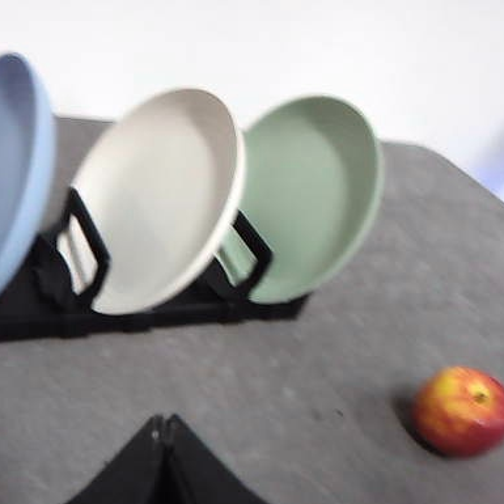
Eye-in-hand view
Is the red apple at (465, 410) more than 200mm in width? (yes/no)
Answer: No
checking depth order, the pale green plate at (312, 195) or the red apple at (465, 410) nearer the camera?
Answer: red apple
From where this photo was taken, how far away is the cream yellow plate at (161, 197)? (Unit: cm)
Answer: 51.3
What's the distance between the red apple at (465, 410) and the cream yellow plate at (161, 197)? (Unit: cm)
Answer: 30.3
